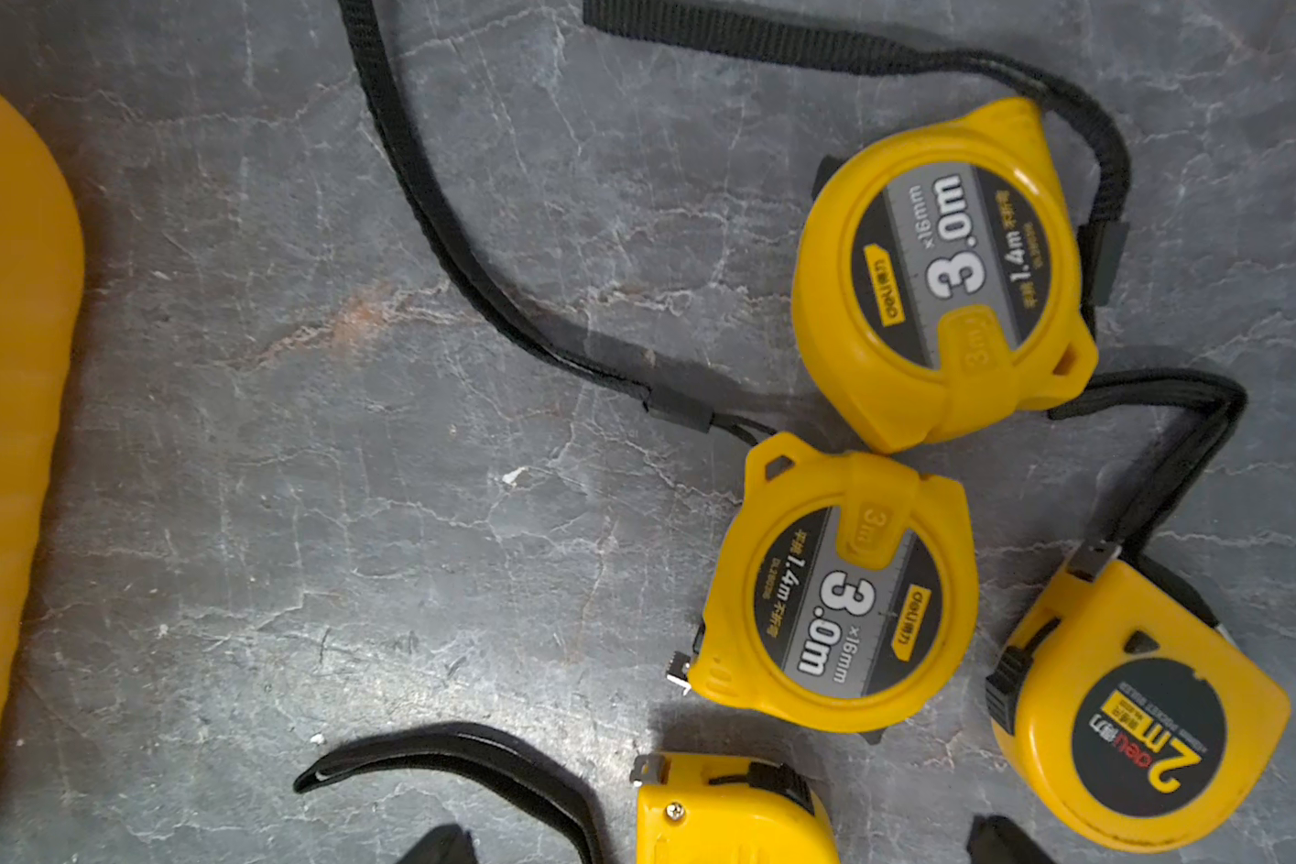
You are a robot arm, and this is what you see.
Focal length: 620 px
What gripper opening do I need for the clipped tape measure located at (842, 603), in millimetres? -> around 58 millimetres
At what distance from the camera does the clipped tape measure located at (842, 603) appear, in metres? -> around 0.14 metres
